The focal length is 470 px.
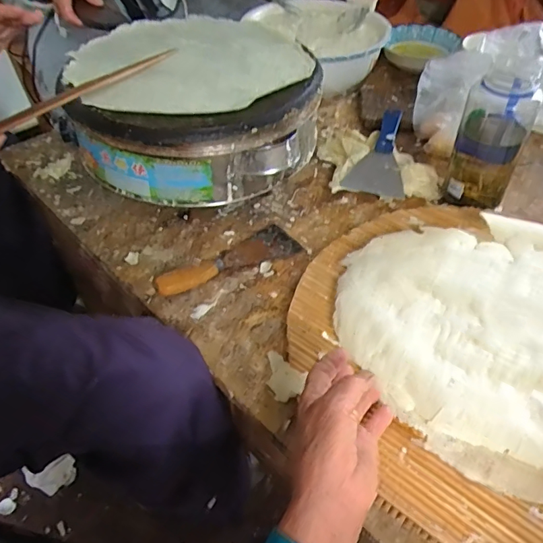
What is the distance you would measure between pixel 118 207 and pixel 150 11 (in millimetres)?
663

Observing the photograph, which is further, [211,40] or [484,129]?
[211,40]

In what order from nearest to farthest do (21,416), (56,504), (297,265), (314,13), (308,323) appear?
(21,416), (308,323), (297,265), (56,504), (314,13)

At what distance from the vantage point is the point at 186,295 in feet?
1.936

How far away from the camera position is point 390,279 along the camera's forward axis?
56.3 centimetres

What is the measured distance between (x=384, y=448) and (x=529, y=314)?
0.754ft

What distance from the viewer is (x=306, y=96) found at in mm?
658

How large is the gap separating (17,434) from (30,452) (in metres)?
0.026

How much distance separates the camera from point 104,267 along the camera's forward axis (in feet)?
2.098

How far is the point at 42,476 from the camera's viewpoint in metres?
0.884

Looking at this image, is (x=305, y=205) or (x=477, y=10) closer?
(x=305, y=205)

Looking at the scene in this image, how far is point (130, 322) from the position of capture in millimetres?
475

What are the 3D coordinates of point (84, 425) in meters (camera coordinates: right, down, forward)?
(-0.174, 0.144, 0.442)

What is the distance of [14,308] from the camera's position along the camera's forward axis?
0.483 metres

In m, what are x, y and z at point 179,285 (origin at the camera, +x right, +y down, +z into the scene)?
(-0.113, 0.017, 0.580)

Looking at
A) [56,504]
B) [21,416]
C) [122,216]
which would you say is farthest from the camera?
[56,504]

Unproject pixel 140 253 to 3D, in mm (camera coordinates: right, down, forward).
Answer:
(-178, -24, 644)

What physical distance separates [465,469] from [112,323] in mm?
353

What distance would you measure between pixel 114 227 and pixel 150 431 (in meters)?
0.323

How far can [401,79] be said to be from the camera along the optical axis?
1.008m

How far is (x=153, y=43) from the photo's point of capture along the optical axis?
780mm

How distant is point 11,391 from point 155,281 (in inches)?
8.37
